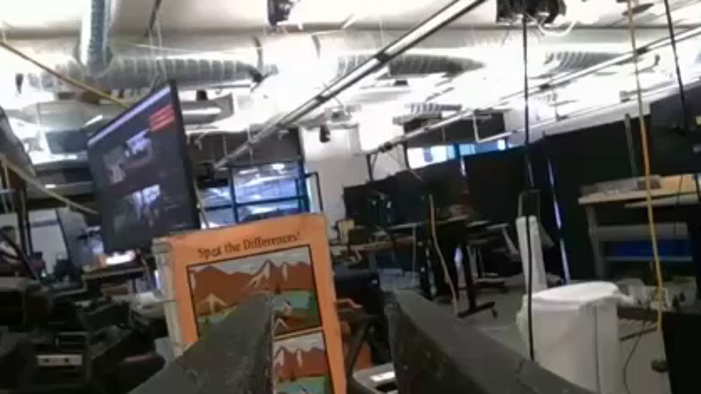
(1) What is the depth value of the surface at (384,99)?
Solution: 20 ft.
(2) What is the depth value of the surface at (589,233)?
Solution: 16 ft.
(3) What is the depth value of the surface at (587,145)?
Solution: 16 ft.
